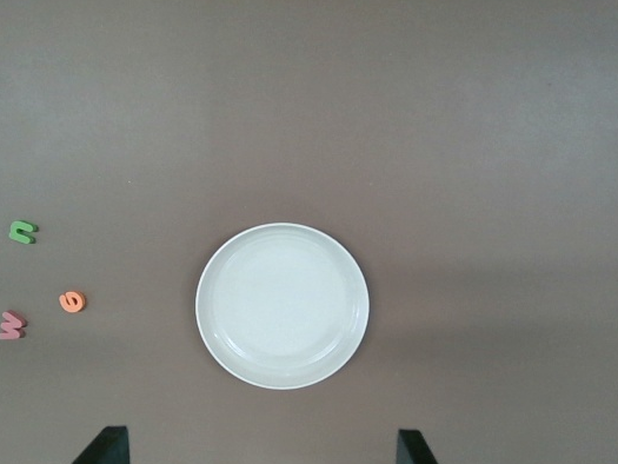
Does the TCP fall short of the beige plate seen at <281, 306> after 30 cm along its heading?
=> yes
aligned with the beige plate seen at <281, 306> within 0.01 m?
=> no
